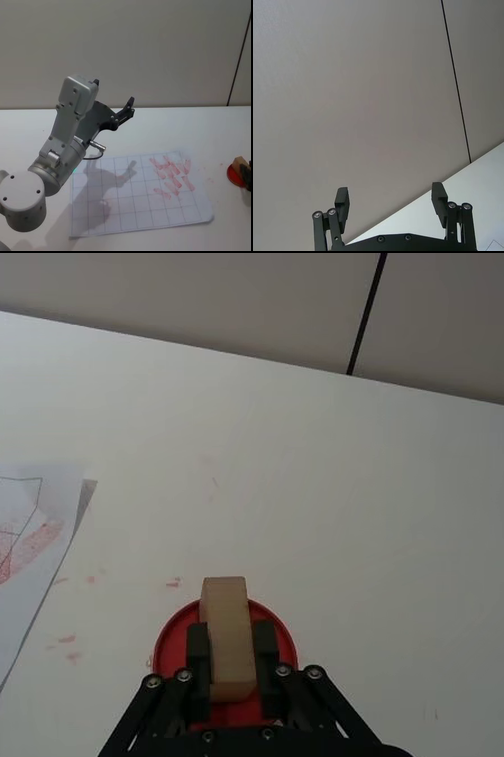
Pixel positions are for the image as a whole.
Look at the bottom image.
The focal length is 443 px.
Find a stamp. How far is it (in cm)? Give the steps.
Position in the image: (226, 602)
Opposite edges: (210, 641), (251, 636)
Size in pixels = sqrt((251 - 210)**2 + (641 - 636)**2) = 41 px
True size ~ 1.6 cm
Depth = focal length * true size / size in pixels = 443 * 1.6 / 41 = 17.3 cm
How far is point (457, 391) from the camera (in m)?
0.365
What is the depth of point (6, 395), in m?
0.297
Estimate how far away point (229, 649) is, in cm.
16.4
